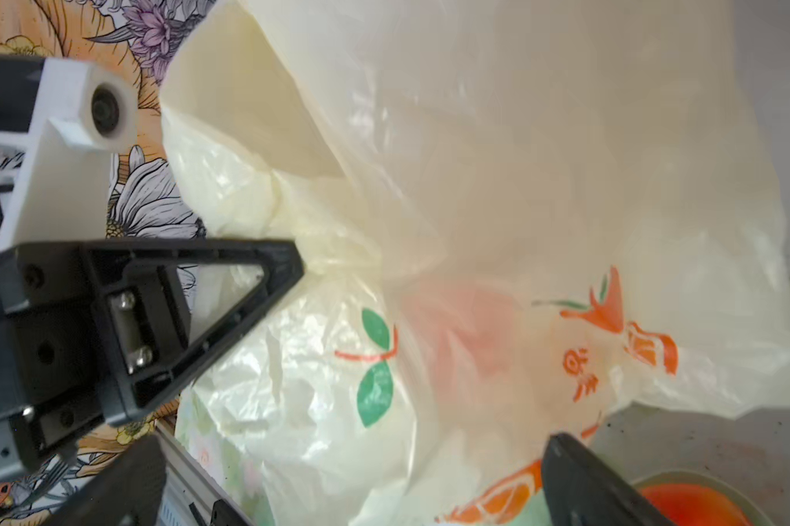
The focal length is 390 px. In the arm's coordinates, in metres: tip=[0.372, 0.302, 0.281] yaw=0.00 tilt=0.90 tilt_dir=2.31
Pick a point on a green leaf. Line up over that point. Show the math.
Green leaf: pixel (373, 393)
Where the gripper would land: (575, 346)
Error right in the picture ≈ -0.028 m
Error up in the picture ≈ 0.002 m
Picture right, in the arm's axes = (cos(yaw), sin(yaw)) = (cos(0.00), sin(0.00)) = (1.000, 0.000)
Picture up, in the arm's axes = (-sin(yaw), cos(yaw)) = (0.000, 1.000)
Move = error right · picture right + error up · picture up = -0.028 · (1.000, 0.000) + 0.002 · (0.000, 1.000) = (-0.028, 0.002) m
New position = tip + move = (0.372, 0.302) + (-0.028, 0.002) = (0.344, 0.304) m
Length of the move = √((-0.028)² + 0.002²) = 0.028 m
Already lined up (within 0.02 m)? 0.028 ≥ 0.02, so no
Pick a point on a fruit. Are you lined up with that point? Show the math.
Fruit: pixel (709, 518)
Where the gripper would land: (575, 346)
Error right in the picture ≈ 0.067 m
Error up in the picture ≈ -0.061 m
Picture right, in the arm's axes = (cos(yaw), sin(yaw)) = (cos(0.00), sin(0.00)) = (1.000, 0.000)
Picture up, in the arm's axes = (-sin(yaw), cos(yaw)) = (0.000, 1.000)
Move = error right · picture right + error up · picture up = 0.067 · (1.000, 0.000) + (-0.061) · (0.000, 1.000) = (0.067, -0.061) m
New position = tip + move = (0.372, 0.302) + (0.067, -0.061) = (0.439, 0.241) m
Length of the move = √(0.067² + (-0.061)²) = 0.091 m
Lined up (within 0.02 m)? 0.091 ≥ 0.02, so no
